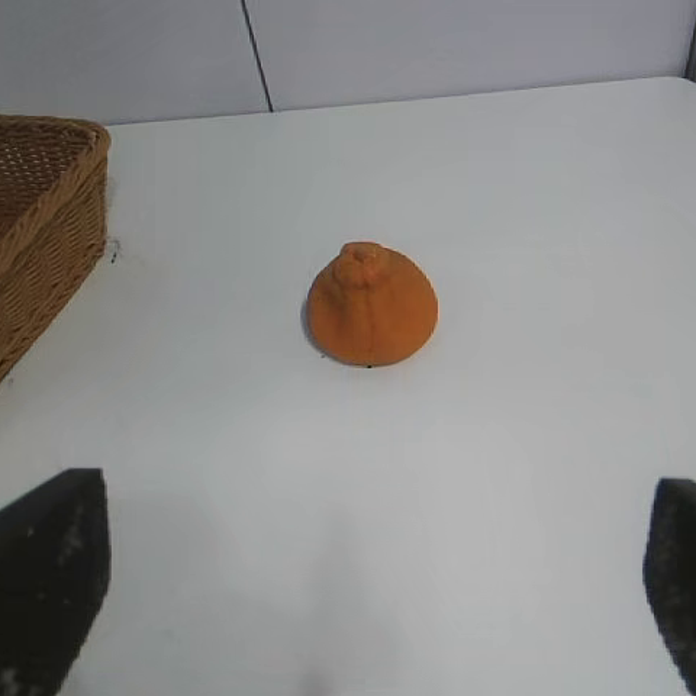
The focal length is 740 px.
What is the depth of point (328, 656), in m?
0.386
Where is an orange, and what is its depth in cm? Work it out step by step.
Pixel: (371, 305)
Edges: (314, 279), (429, 337)
Span in pixels = √((429 − 314)² + (337 − 279)²) = 129 px
True span ≈ 9.2 cm
Distance from the camera = focal length × true span ÷ span in pixels = 740 × 9.2 ÷ 129 = 52.8 cm
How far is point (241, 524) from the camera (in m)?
0.443
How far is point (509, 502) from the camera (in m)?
0.438
